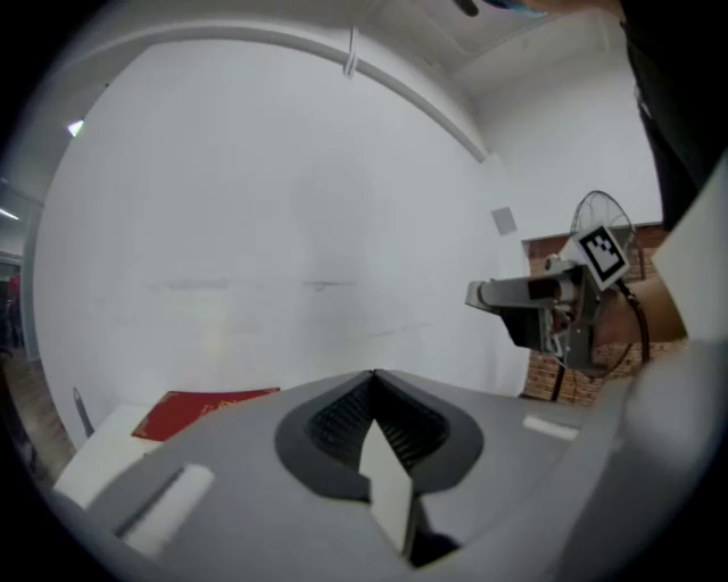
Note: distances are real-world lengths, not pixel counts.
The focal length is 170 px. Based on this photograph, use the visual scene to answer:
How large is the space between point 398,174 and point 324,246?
0.423 meters

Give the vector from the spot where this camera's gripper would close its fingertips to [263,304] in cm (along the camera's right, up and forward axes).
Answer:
(-23.5, 2.1, 23.8)

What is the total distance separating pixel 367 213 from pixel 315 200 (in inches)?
6.39

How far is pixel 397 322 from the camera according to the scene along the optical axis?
54.4 centimetres

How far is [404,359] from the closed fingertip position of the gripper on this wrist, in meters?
0.498

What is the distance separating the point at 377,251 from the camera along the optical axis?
51.0 centimetres

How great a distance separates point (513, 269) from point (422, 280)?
106.7cm

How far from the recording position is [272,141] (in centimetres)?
34.1

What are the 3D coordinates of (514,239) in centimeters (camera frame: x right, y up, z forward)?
(115.5, 39.0, 105.8)

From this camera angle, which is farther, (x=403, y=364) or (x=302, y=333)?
(x=403, y=364)

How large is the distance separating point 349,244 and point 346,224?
5.9 cm

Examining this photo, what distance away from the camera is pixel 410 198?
59.8 centimetres

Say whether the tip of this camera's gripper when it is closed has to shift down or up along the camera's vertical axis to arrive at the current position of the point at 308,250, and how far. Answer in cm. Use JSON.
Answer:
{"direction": "up", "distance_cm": 14.8}

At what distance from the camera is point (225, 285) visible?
0.306 m

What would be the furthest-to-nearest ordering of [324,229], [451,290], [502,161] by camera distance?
[502,161], [451,290], [324,229]

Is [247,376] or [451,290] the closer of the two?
[247,376]

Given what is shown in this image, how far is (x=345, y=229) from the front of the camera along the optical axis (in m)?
0.455

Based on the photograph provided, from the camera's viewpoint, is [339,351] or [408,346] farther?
[408,346]

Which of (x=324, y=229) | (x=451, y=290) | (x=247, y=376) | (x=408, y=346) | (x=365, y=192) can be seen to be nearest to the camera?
(x=247, y=376)

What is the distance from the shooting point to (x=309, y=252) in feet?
1.329

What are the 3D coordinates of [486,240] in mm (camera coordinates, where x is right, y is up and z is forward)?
(791, 322, 971)

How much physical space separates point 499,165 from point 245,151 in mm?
1726

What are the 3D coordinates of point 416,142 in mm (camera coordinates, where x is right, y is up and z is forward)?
(242, 699, 651)

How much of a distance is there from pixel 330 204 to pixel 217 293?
35.2cm

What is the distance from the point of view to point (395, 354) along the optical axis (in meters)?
0.535

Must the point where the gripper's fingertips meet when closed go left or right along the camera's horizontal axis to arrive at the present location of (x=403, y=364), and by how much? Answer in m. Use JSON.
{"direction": "right", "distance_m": 0.120}

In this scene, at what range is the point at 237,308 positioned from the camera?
31.8 cm
